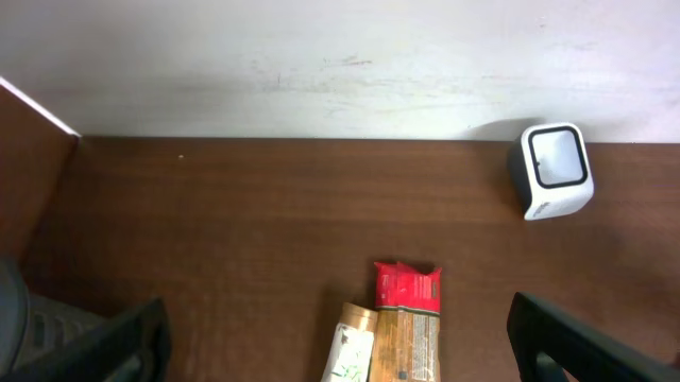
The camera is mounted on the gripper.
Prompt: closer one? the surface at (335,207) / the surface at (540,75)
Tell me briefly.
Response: The surface at (540,75).

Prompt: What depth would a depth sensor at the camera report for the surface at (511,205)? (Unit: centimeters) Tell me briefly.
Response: It's roughly 53.9 centimeters from the lens.

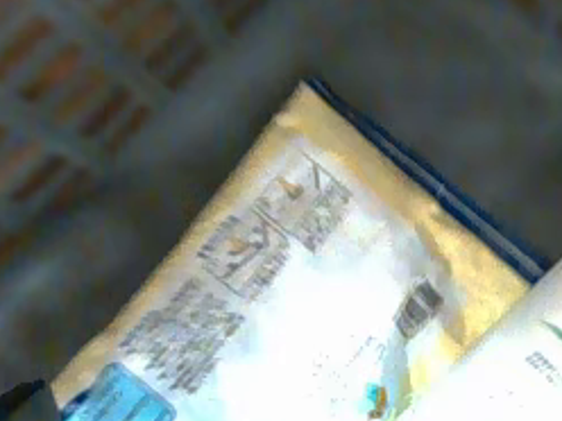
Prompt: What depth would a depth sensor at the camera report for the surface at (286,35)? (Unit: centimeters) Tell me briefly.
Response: It's roughly 34.0 centimeters from the lens.

